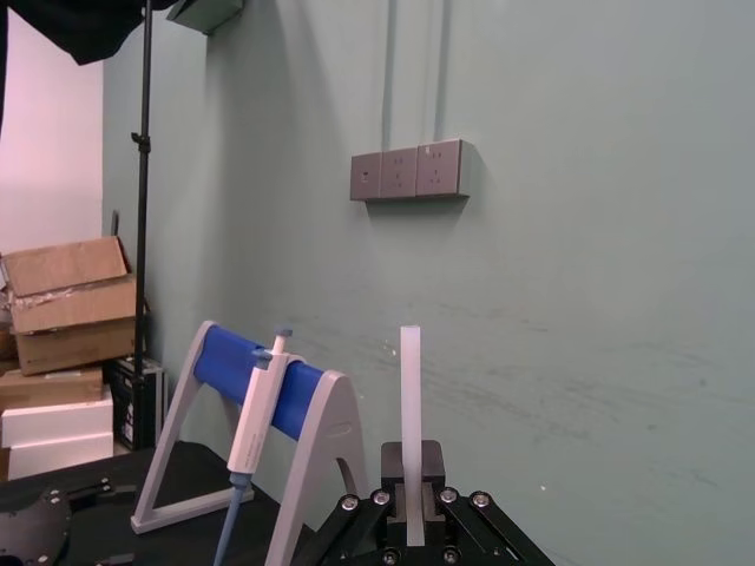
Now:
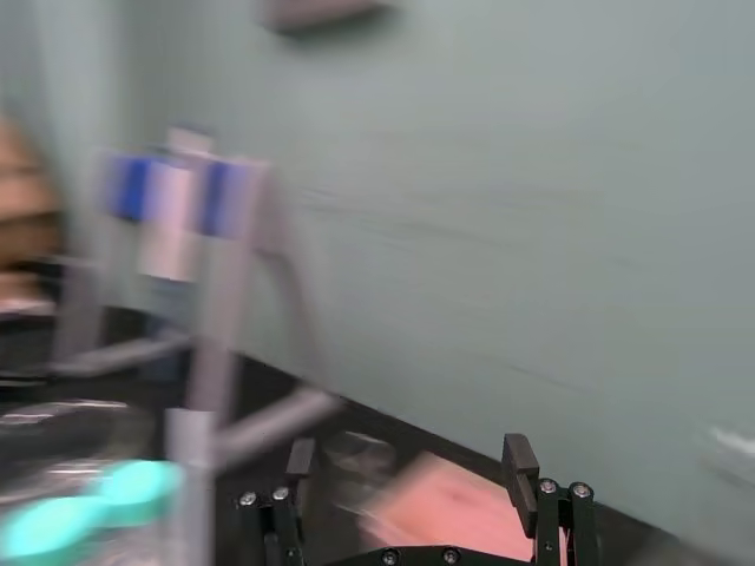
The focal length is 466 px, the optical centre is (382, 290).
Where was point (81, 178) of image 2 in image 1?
[171, 292]
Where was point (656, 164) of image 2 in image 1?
[737, 381]
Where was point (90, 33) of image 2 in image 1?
[201, 176]
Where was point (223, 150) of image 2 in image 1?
[300, 291]
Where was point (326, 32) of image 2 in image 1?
[405, 206]
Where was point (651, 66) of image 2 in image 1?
[727, 285]
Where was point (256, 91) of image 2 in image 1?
[337, 245]
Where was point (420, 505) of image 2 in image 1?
out of view
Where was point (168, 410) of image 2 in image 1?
out of view
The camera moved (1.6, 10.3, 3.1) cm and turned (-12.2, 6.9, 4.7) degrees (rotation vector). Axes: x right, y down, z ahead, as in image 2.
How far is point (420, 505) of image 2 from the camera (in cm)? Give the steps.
In image 1: out of view, so can't triangulate
Depth ≈ 31.6 cm
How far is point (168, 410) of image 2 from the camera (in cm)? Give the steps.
In image 1: out of view, so can't triangulate
Depth ≈ 51.6 cm
